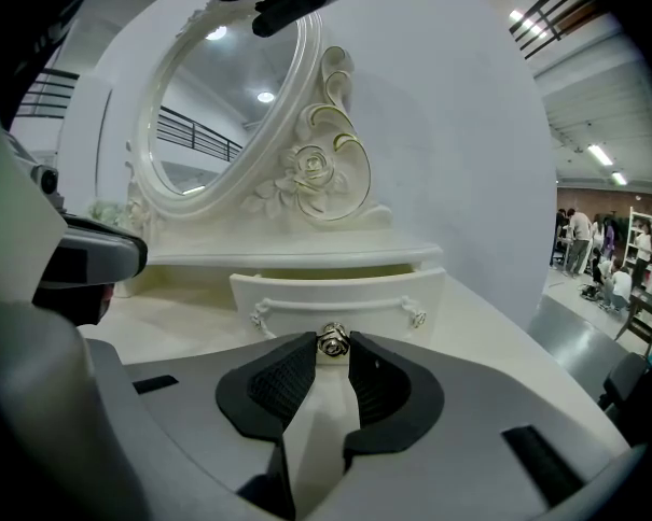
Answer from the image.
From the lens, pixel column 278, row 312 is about 11.6 cm away.
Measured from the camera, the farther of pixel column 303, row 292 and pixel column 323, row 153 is pixel column 323, row 153.
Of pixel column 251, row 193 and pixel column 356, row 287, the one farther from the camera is pixel column 251, row 193.
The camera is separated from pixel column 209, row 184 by 23.2 cm.
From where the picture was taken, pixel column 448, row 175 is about 21.1 cm away.
